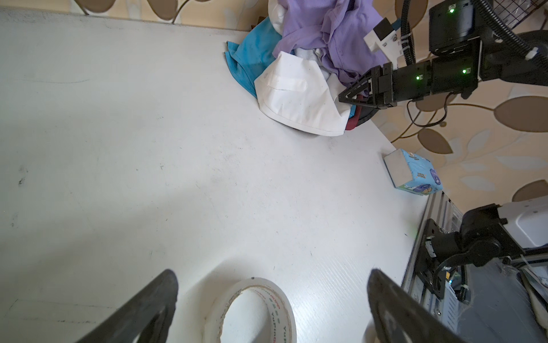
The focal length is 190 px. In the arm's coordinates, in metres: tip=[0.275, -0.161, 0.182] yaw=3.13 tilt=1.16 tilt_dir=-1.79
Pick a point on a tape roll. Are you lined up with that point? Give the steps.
Tape roll: at (282, 319)
Spot straight below the gripper: (210, 306)
Offset right in the picture ≈ 0.079 m
Offset up in the picture ≈ -0.011 m
Picture right, in the arm's axes = (cos(yaw), sin(yaw)) = (cos(3.13), sin(3.13)) = (-1.000, 0.012)
Picture up, in the arm's axes = (-sin(yaw), cos(yaw)) = (-0.012, -1.000)
Move = offset right × picture right + offset up × picture up = 0.079 × (-1.000, 0.012) + (-0.011) × (-0.012, -1.000) = (-0.079, 0.012) m
Target = tip + move = (0.275, -0.161) + (-0.079, 0.012) = (0.196, -0.149) m
Length of the move = √((-0.079)² + 0.012²) = 0.080 m
Lined up (within 0.02 m)? 0.080 ≥ 0.02, so no
